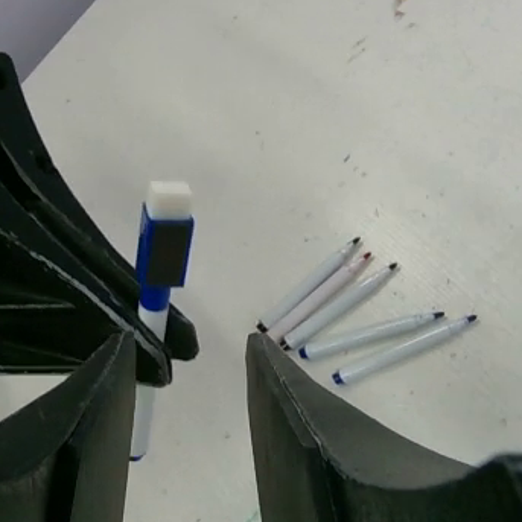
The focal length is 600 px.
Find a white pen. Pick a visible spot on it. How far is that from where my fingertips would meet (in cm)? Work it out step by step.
Where the fingertips would meet: at (189, 317), depth ≈ 14.9 cm
White pen: at (390, 356), depth ≈ 34.6 cm
Ahead = object depth - fingertip depth = 34.6 - 14.9 = 19.7 cm
Right of the fingertips ≈ 11.5 cm
Down from the fingertips ≈ 4.7 cm
Distance = sqrt(ahead^2 + right^2 + down^2) = sqrt(19.7^2 + 11.5^2 + 4.7^2) = 23.3 cm
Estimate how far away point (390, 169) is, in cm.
39.2
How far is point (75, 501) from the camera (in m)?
0.074
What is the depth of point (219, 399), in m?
0.395
